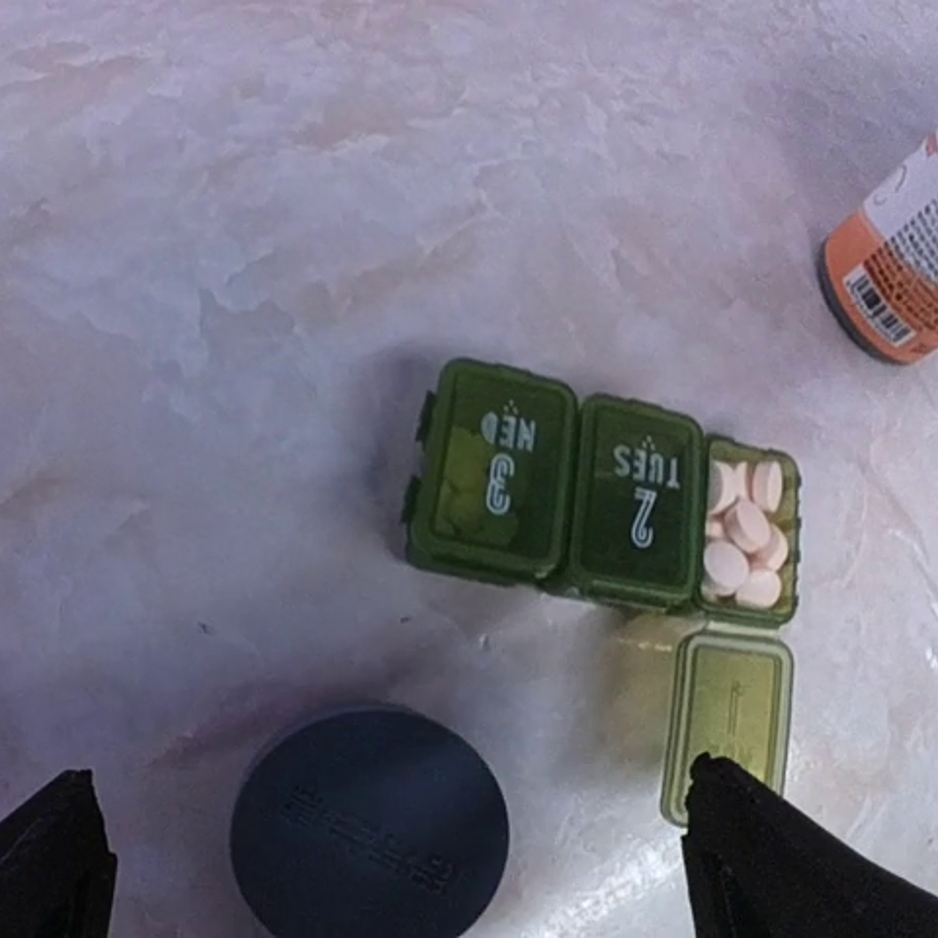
If a cursor moved straight across the picture from right to left, would it pass the dark round cap at column 372, row 819 before the orange bottle at column 929, row 235?
[A] no [B] yes
A
Would shifting the dark round cap at column 372, row 819 to the left, in the camera's view, reduce its clearance from the orange bottle at column 929, row 235?
[A] no [B] yes
A
Which is nearer to bumping into the bottom border of the picture: the dark round cap at column 372, row 819 or the orange bottle at column 929, row 235?
[A] the orange bottle [B] the dark round cap
B
